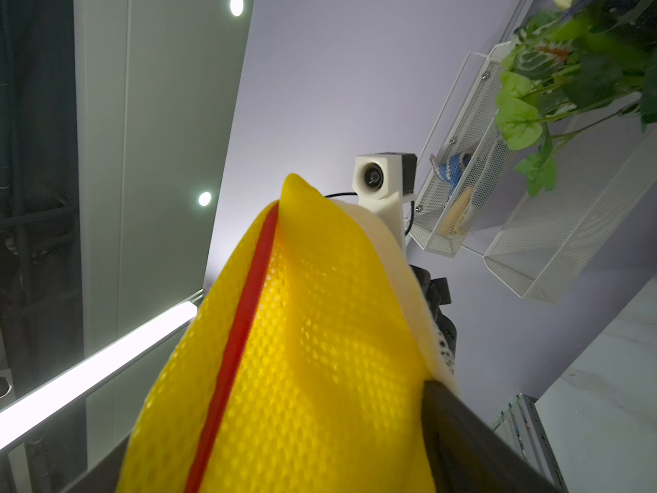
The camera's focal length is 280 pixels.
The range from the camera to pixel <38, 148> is 144 cm.
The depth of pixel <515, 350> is 67 cm.
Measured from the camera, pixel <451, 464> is 8 cm away.
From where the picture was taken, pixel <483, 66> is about 53 cm away.
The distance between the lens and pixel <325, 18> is 61 cm.
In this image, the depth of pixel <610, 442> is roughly 47 cm.
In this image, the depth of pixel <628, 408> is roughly 46 cm.
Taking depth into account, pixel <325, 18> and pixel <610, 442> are 88 cm apart.
